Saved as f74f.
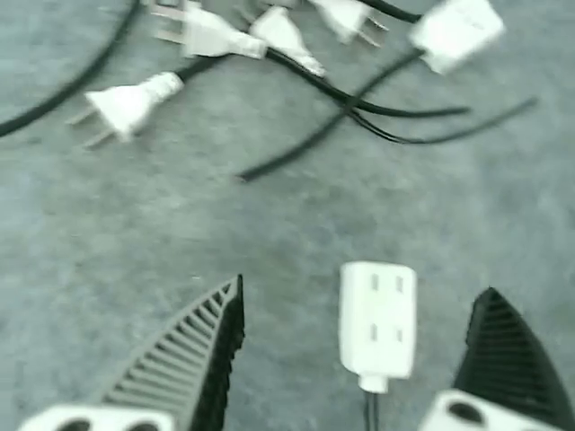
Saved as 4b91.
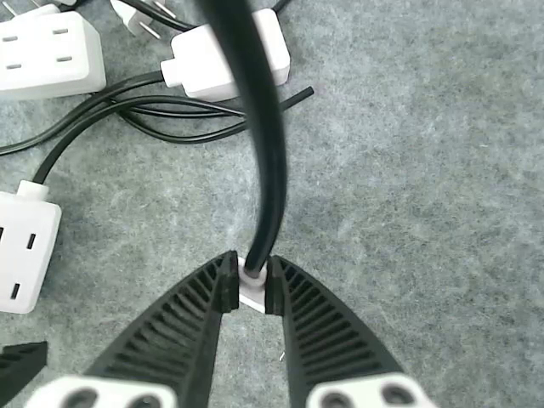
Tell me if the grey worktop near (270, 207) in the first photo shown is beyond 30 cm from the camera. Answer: no
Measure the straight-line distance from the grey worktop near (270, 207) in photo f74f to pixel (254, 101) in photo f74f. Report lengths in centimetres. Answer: 5.6 cm
